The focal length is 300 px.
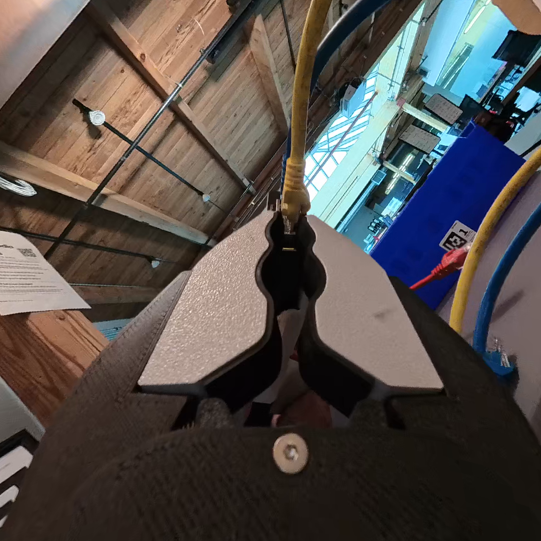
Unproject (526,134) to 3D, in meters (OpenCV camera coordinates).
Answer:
(0.498, -0.265, 0.536)

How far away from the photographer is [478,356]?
0.07 meters

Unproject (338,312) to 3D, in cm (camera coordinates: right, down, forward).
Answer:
(1.8, 1.1, 8.2)

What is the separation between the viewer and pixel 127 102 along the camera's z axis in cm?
287.3

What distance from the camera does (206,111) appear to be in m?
3.74

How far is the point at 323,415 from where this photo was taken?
0.614 ft

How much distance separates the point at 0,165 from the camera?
84.93 inches

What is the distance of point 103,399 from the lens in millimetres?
67

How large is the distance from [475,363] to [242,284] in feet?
0.20

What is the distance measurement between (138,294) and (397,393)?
210.09 inches

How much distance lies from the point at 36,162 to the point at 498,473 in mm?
3188

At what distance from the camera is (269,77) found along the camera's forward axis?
12.900 feet

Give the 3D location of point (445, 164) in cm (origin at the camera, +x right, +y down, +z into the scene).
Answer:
(22.6, -13.7, 36.5)

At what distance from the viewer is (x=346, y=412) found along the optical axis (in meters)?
0.08

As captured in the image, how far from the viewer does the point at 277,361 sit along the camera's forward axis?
3.36 inches
